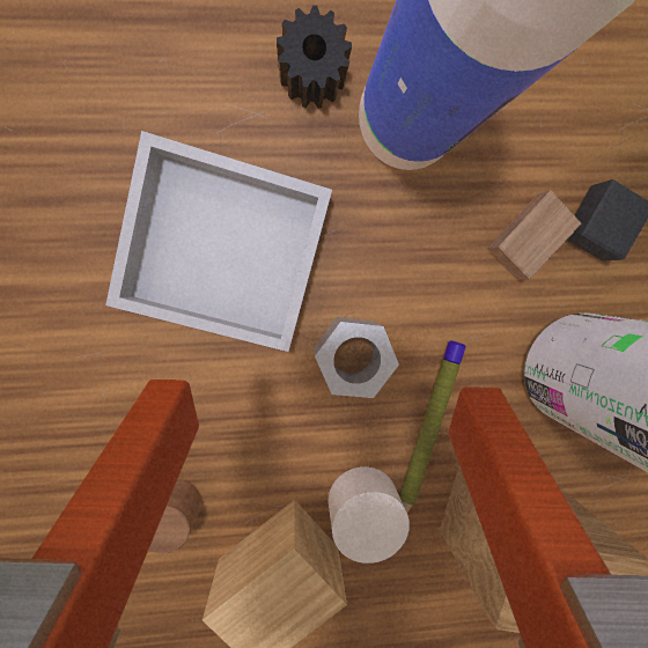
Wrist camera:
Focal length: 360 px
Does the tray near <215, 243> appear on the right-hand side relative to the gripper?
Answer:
nope
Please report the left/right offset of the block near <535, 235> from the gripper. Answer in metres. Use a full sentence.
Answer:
I need to move sideways to line up with the block near <535, 235>, and the move is 0.110m right.
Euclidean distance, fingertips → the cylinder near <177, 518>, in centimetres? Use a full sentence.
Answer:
The gap from the gripper tips to the cylinder near <177, 518> is around 13.8cm.
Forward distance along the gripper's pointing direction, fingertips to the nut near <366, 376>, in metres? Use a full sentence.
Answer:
The fingertips would come level with the nut near <366, 376> after a forward move of 0.079m.
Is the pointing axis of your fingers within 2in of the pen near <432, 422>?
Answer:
nope
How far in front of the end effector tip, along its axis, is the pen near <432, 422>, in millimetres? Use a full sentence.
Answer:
For the fingertips to be even with the pen near <432, 422>, the arm must advance 74mm.
